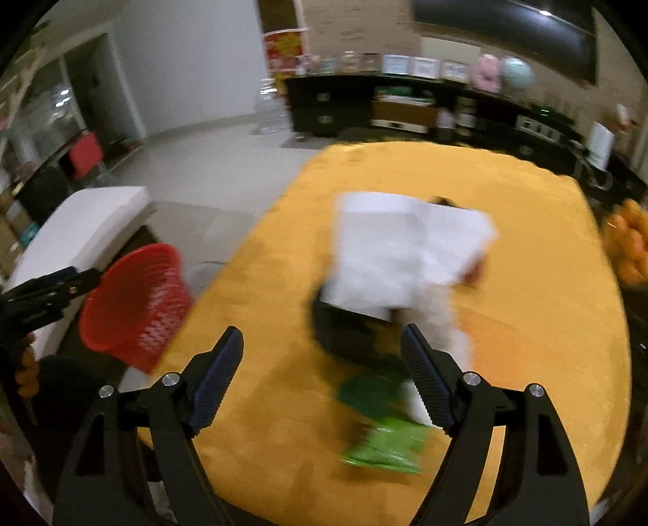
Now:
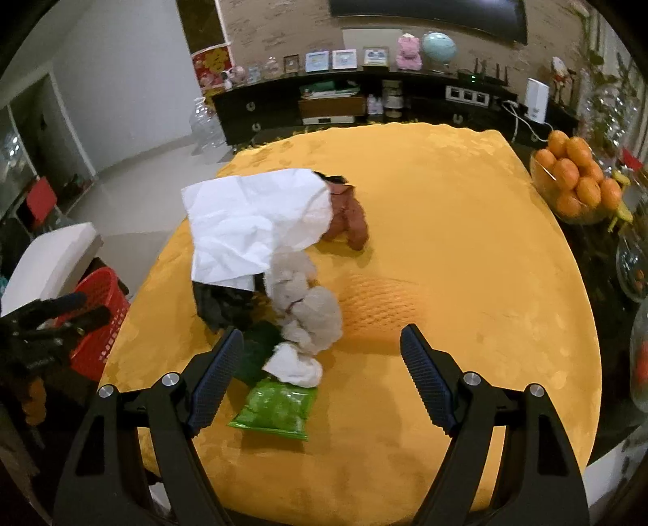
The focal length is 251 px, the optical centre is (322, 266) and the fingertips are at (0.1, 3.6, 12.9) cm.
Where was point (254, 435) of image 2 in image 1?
[365, 470]
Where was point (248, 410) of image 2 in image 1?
[371, 448]
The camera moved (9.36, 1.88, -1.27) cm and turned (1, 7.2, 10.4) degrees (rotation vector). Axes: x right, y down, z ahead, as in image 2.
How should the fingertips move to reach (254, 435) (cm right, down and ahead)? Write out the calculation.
Match in image 1: (365, 470)
Lens distortion: too large to triangulate
Depth by eye ≈ 16.3 cm
Right of the camera ≈ -5.6 cm
Down from the camera ≈ 13.8 cm
From the fingertips = (right, down, depth) - fingertips = (-5.6, 13.8, 16.3) - (0.1, 3.6, 12.9) = (-5.7, 10.2, 3.4) cm
Between the fingers? no
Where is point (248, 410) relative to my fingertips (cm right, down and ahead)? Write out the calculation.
Match in image 1: (371, 448)
Lens distortion: too large to triangulate
Depth by eye ≈ 15.8 cm
Right of the camera ≈ -5.5 cm
Down from the camera ≈ 10.7 cm
From the fingertips = (right, down, depth) - fingertips = (-5.5, 10.7, 15.8) - (0.1, 3.6, 12.9) = (-5.6, 7.1, 2.9) cm
Between the fingers? no
